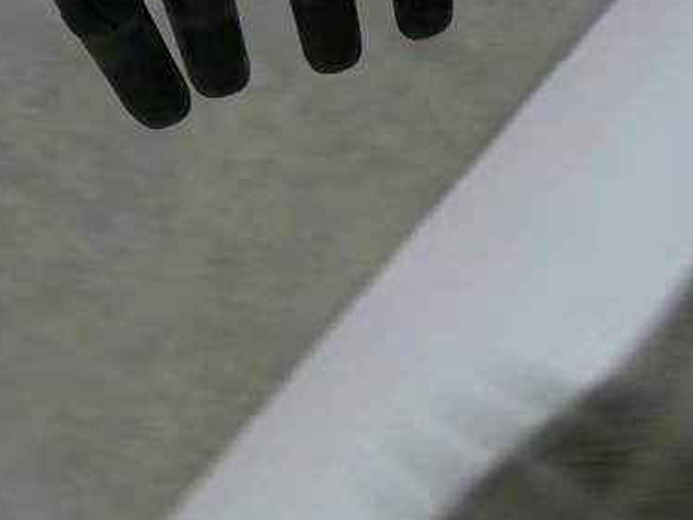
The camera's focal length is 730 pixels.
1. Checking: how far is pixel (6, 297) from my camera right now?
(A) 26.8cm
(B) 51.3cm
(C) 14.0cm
(B) 51.3cm
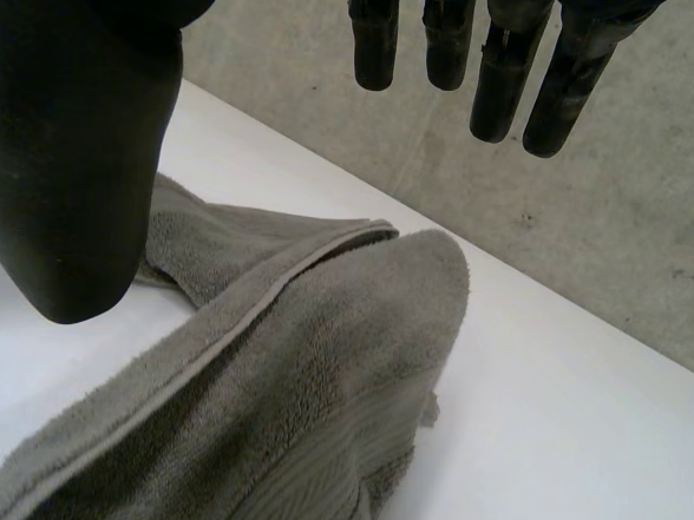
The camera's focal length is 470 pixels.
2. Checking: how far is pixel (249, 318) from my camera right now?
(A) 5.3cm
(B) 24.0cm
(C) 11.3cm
(B) 24.0cm
